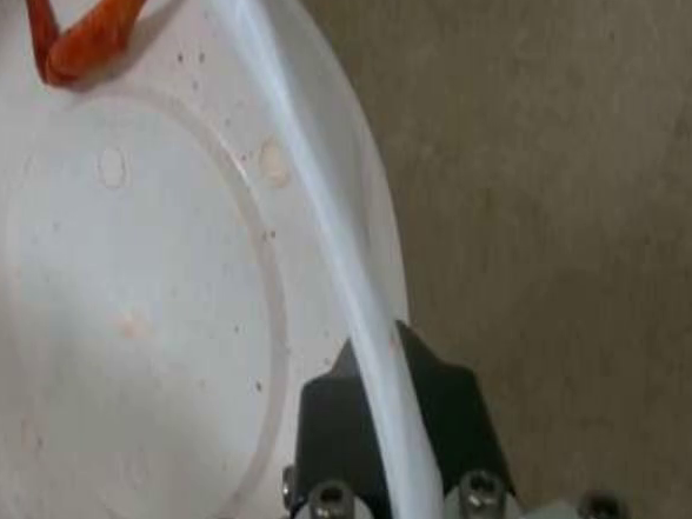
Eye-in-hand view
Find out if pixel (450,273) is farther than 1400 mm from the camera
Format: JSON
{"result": false}
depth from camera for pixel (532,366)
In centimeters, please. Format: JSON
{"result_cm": 79.6}
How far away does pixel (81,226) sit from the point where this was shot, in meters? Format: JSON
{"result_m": 0.187}
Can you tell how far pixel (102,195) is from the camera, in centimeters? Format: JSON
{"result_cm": 18.4}
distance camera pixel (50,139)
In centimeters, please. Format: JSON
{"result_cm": 18.5}
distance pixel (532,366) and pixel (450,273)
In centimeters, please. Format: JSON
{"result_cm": 14.9}
